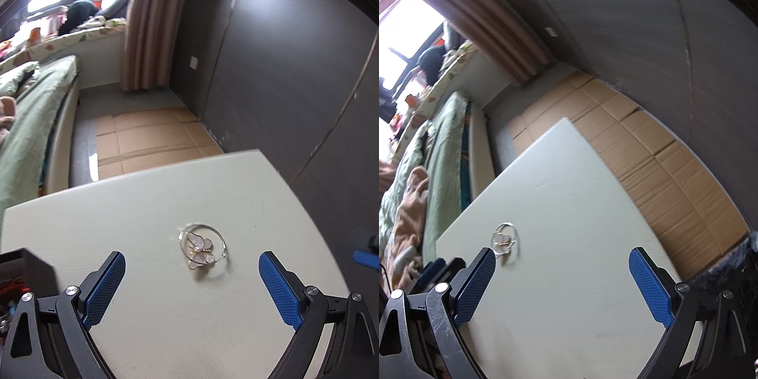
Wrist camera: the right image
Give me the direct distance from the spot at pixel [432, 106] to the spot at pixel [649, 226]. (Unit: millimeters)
roughly 1859 millimeters
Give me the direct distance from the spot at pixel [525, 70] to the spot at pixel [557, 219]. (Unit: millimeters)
roughly 1527 millimeters
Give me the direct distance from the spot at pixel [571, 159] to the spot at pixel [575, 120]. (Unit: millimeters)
roughly 763 millimeters
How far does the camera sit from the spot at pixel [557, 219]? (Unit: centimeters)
roughly 22 centimeters
